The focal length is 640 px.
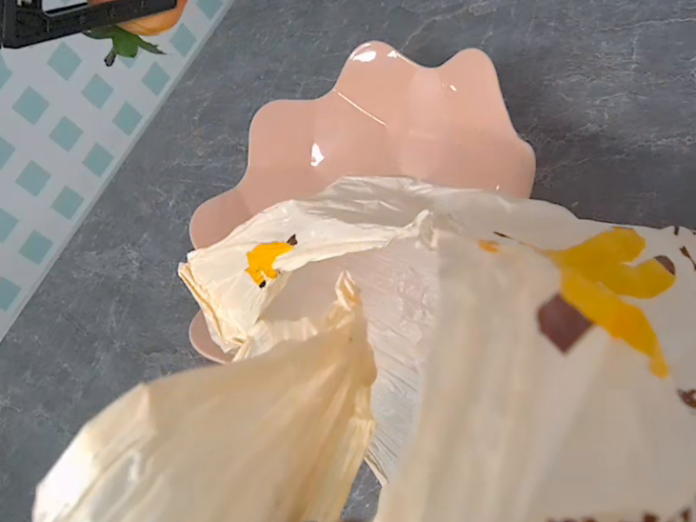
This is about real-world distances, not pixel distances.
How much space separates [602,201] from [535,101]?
0.094m

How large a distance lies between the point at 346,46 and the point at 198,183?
18.7 centimetres

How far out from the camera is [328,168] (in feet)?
1.627

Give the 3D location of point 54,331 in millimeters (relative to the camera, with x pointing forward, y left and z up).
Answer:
(620, 284, -61)

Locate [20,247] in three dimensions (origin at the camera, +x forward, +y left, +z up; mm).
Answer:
(726, 376, 17)

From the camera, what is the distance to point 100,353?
568mm

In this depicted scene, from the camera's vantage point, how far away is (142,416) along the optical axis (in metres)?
0.094

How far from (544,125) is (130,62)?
1.734 feet

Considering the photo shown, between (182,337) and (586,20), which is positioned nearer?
(586,20)

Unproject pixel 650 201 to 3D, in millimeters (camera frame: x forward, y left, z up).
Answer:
(376, -177, 34)

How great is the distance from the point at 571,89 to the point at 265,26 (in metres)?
0.368

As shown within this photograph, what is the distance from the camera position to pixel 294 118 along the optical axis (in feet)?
1.612

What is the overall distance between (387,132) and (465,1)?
148 millimetres

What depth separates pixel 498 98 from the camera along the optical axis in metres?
0.391

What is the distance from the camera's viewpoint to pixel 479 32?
508 mm

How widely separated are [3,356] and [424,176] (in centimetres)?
46.6

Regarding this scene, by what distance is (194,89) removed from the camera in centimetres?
69.5

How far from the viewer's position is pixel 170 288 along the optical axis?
1.838 feet

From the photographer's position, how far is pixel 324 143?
49.3cm
